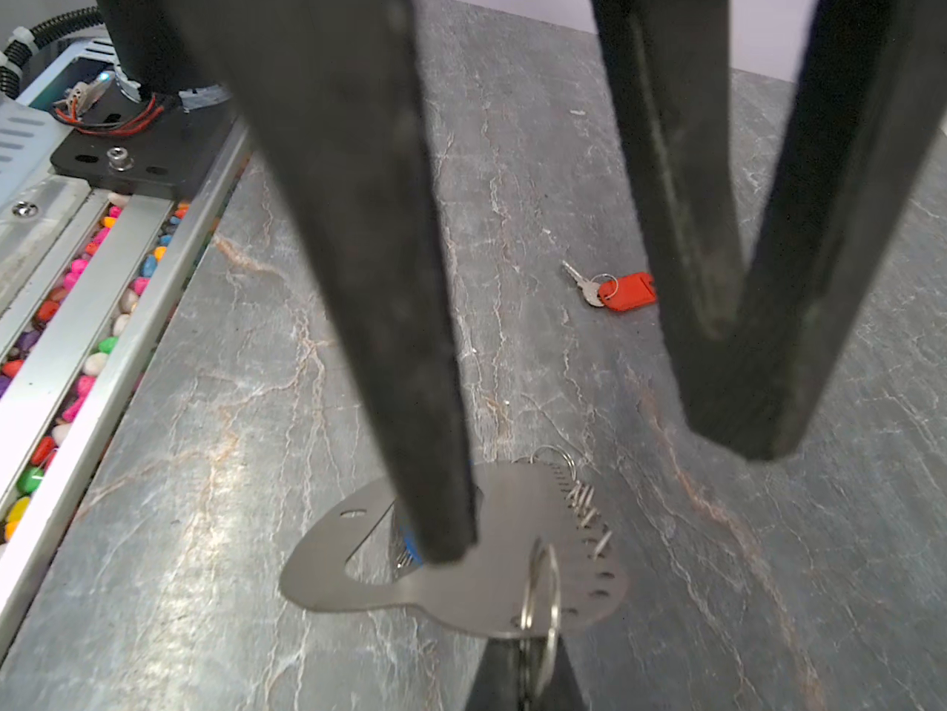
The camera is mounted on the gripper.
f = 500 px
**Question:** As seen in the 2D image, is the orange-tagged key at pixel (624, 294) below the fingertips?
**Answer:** No

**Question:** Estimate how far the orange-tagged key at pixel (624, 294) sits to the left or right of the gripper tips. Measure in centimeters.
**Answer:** 6.9 cm to the right

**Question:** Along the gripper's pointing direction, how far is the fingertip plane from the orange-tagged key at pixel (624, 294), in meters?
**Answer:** Approximately 0.237 m

